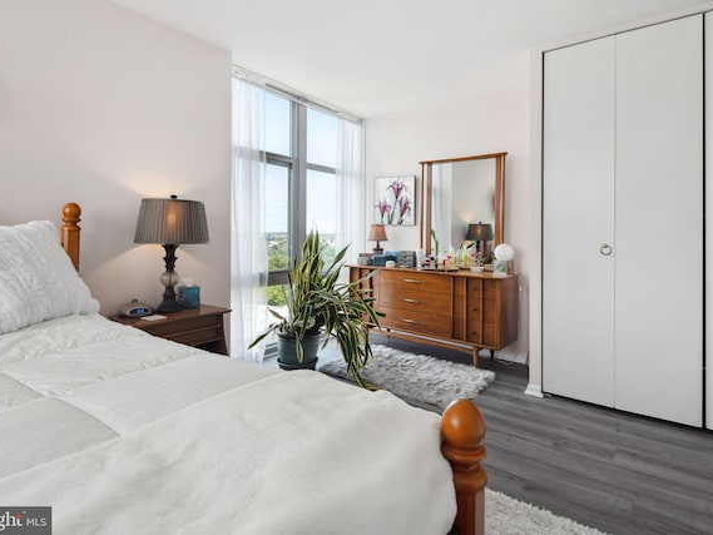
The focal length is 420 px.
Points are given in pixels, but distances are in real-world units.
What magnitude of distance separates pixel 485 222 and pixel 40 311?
3.45 m

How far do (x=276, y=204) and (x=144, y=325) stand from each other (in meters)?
2.00

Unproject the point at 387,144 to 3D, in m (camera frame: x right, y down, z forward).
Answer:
(0.36, -1.39, 4.74)

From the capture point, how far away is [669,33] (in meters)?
2.49

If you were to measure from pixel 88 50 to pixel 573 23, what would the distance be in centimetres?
294

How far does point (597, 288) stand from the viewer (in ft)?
9.03

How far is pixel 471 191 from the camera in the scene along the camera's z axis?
407cm

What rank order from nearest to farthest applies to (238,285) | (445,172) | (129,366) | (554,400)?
(129,366) → (554,400) → (238,285) → (445,172)

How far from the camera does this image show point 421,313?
12.6ft

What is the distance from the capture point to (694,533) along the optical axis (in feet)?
5.23

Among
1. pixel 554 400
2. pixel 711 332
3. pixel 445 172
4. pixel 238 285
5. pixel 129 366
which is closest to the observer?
pixel 129 366

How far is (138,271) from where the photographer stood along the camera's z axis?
273 centimetres

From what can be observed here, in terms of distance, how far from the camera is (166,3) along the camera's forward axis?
2.54 metres

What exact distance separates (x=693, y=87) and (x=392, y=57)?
1.96 m

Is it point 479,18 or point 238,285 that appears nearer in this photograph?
point 479,18

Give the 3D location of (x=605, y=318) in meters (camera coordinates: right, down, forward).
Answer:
(1.65, 0.34, 2.73)

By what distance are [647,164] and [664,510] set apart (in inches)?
75.8

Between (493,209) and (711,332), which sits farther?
(493,209)

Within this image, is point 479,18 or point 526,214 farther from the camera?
point 526,214

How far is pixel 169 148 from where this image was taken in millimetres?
2849

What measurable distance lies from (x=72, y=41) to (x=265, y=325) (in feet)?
7.92

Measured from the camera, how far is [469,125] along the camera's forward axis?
13.5 feet

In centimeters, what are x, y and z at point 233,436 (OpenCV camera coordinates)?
(-22, 31, 77)
